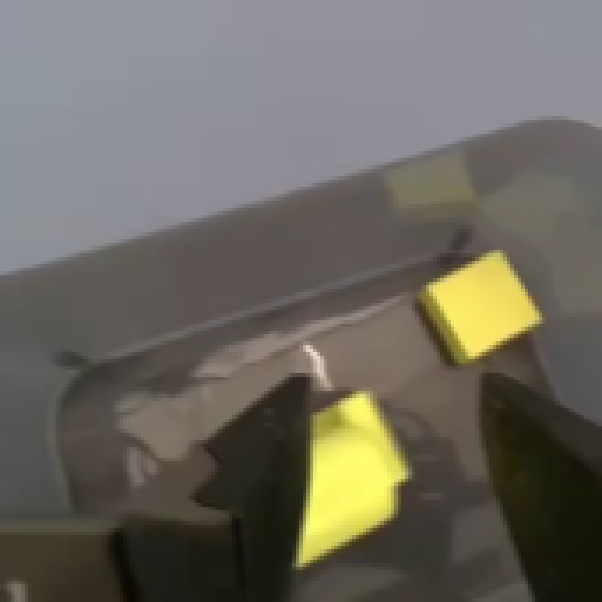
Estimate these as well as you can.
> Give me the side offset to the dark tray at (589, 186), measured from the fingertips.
right 6.0 cm
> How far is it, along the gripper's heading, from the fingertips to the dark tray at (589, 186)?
5.9 cm
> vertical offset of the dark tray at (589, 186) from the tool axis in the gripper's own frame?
up 3.5 cm
